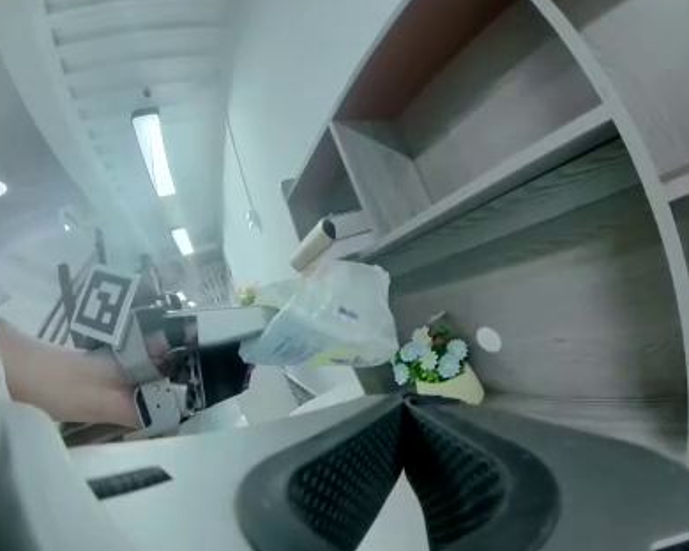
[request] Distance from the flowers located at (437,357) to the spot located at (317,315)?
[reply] 289 millimetres.
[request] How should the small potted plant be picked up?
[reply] Gently by the pot, not the petals.
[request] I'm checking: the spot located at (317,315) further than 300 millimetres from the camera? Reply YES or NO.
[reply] NO.
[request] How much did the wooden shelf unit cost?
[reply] Can't tell from the photo.
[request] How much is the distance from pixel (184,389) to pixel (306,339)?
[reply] 138 millimetres.
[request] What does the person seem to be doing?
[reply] Handling a plastic bag with a hand-held gripper.
